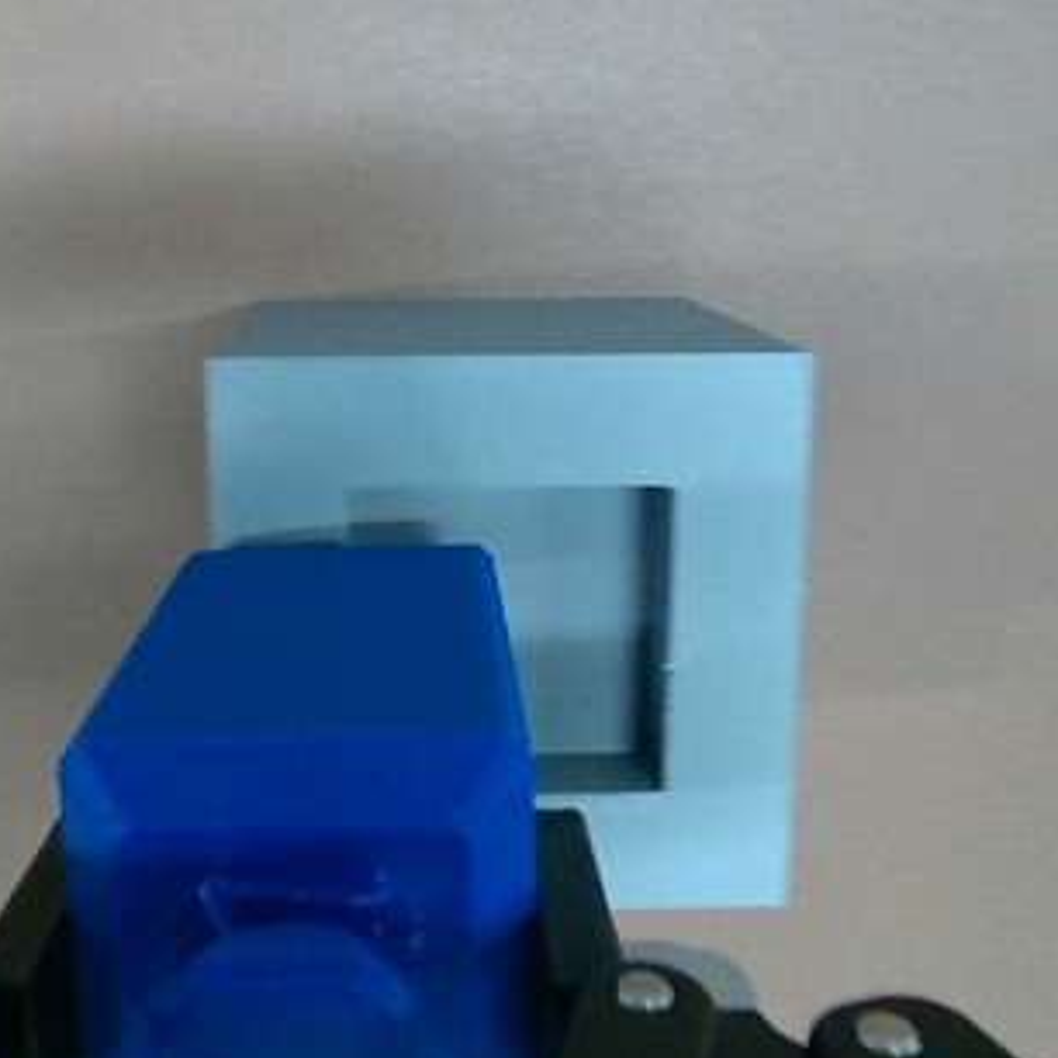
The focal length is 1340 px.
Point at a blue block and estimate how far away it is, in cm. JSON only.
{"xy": [295, 779], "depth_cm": 12.9}
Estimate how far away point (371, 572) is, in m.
0.19
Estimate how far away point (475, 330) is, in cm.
22.5
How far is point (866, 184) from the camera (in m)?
0.27
